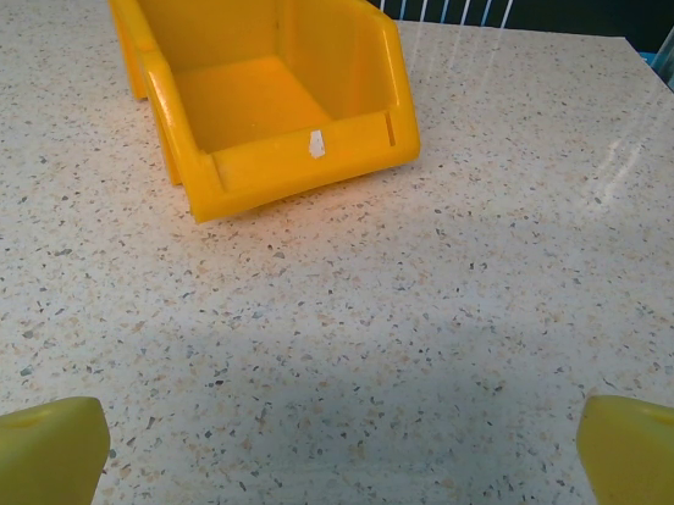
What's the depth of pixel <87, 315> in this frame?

Pixel <87, 315> sits about 8.0 in away.

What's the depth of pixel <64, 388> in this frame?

Pixel <64, 388> sits about 7.1 in away.

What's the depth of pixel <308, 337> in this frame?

Pixel <308, 337> sits about 8.0 in away.

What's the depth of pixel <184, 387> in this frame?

Pixel <184, 387> sits about 7.3 in away.

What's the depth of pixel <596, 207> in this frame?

Pixel <596, 207> sits about 10.8 in away.

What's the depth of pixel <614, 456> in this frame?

Pixel <614, 456> sits about 3.3 in away.

